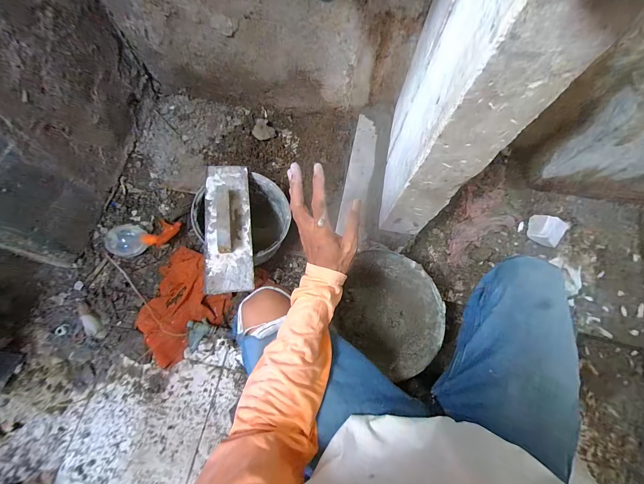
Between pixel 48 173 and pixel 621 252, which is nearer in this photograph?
pixel 48 173

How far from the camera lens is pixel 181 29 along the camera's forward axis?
0.760 metres

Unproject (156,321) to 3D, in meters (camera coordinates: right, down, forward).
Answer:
(-0.437, 0.211, 0.732)

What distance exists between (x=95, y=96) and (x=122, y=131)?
0.119 m

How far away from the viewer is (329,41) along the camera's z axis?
2.302 feet

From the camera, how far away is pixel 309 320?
1.366ft

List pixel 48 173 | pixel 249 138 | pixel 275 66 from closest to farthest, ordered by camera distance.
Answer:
pixel 48 173 < pixel 275 66 < pixel 249 138

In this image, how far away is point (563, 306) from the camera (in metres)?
0.472

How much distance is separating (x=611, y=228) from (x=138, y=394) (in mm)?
1433

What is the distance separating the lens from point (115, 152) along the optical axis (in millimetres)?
851

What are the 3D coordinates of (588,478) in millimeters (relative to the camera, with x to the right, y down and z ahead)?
(579, 512, 601)

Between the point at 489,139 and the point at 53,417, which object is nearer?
the point at 489,139

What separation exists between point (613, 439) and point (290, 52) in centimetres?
131.1

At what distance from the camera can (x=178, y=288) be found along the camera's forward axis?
730 mm

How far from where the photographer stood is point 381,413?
435mm

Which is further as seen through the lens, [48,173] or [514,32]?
[48,173]

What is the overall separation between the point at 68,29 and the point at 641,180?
1506 millimetres

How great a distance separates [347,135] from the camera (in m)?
0.927

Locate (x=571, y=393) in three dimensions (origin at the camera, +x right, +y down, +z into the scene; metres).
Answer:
(0.388, 0.235, 0.432)

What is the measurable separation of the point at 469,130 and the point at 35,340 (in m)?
1.091

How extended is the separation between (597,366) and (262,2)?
127.1cm

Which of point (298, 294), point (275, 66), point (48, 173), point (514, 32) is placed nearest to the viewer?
point (514, 32)

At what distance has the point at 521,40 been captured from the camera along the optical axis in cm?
25.2
